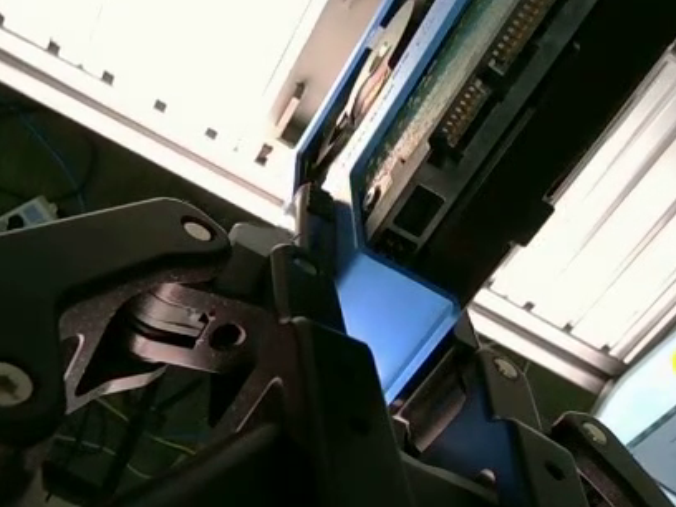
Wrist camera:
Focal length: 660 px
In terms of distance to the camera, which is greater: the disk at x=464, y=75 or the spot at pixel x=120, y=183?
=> spot at pixel x=120, y=183
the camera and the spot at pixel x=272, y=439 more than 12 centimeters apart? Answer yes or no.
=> no
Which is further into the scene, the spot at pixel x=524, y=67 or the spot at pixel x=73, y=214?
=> spot at pixel x=73, y=214
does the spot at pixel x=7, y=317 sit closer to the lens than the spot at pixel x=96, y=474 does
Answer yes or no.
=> yes
